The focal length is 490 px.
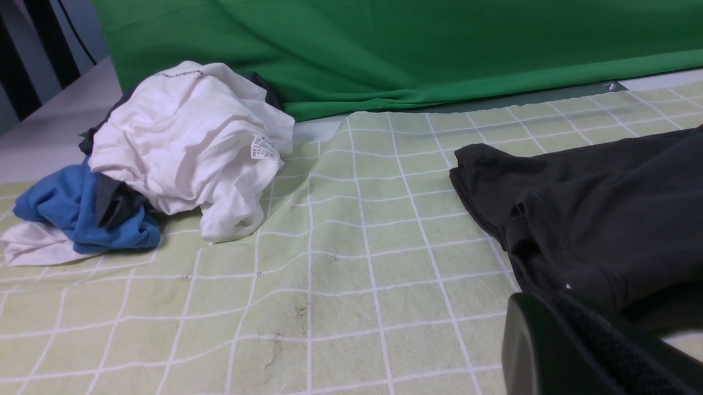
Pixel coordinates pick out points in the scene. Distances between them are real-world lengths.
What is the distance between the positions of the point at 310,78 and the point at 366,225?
0.28 metres

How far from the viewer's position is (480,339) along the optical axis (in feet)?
1.00

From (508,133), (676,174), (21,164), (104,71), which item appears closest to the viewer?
(676,174)

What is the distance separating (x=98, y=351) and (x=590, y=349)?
0.33 metres

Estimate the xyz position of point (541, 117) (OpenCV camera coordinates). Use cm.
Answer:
(20.6, -9.4, 54.5)

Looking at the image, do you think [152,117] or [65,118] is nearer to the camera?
[152,117]

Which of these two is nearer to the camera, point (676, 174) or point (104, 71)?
point (676, 174)

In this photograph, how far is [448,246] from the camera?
387 millimetres

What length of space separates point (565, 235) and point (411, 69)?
353 mm

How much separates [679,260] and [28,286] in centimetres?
46.5

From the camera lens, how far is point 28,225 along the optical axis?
1.439 ft

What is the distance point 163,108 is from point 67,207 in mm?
125

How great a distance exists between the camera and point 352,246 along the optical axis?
40.0 cm

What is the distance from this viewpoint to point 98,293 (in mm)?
386

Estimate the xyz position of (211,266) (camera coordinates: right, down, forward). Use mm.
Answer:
(-113, 50, 396)

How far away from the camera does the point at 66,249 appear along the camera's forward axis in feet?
1.43

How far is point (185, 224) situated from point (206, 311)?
12.3 centimetres

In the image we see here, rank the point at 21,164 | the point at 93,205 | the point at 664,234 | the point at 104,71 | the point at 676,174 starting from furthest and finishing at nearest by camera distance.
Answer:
the point at 104,71 > the point at 21,164 > the point at 93,205 > the point at 676,174 > the point at 664,234

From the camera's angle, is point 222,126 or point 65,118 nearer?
point 222,126

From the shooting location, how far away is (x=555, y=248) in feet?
1.03

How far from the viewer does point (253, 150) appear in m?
0.45

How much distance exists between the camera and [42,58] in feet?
3.50

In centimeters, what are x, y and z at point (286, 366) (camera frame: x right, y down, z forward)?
(-4.1, 10.0, 30.5)
